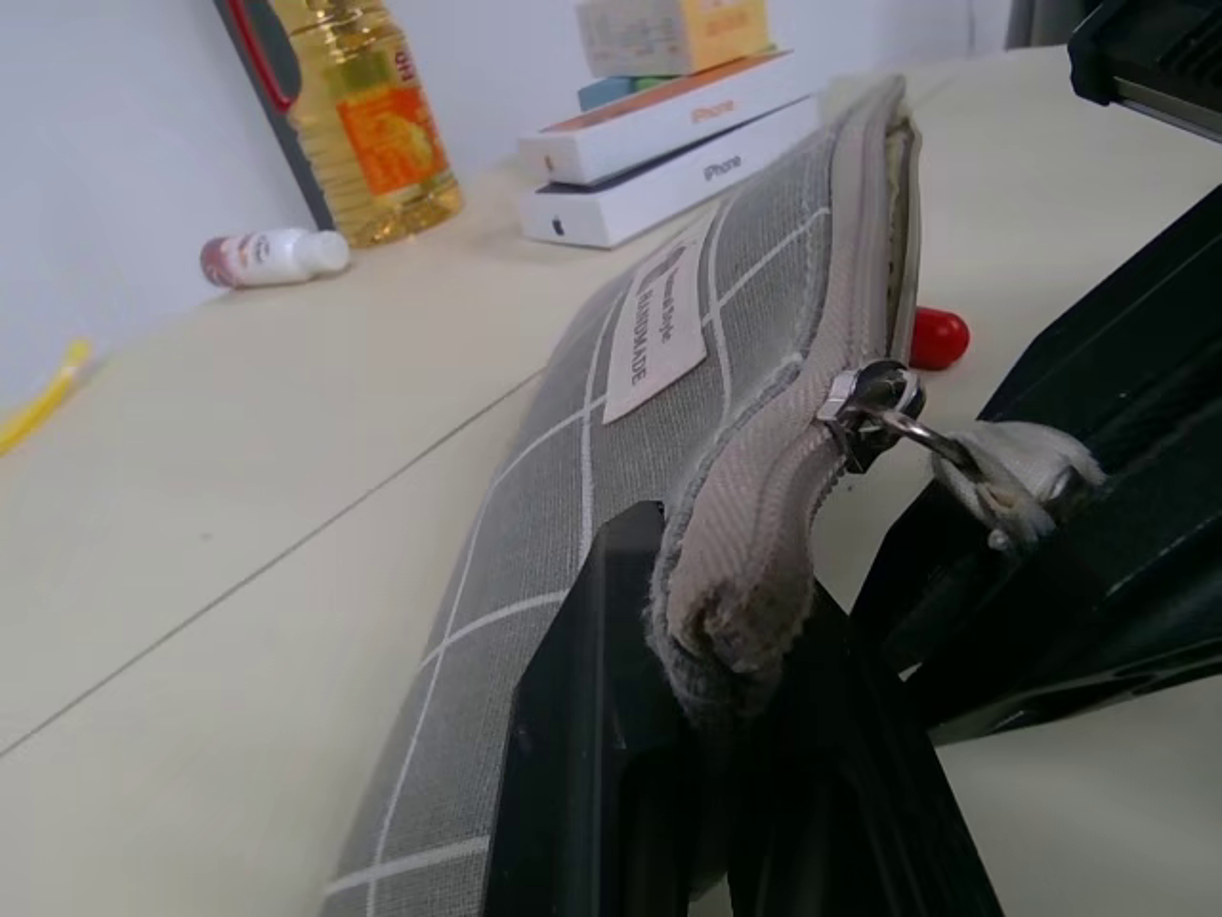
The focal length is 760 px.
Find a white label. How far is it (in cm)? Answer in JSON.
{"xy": [659, 339], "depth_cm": 13.7}
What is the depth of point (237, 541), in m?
0.254
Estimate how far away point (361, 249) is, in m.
0.572
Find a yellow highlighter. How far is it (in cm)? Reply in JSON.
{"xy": [35, 411], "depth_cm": 42.1}
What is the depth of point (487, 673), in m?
0.112
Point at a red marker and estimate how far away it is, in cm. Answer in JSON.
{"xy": [940, 333], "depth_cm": 21.9}
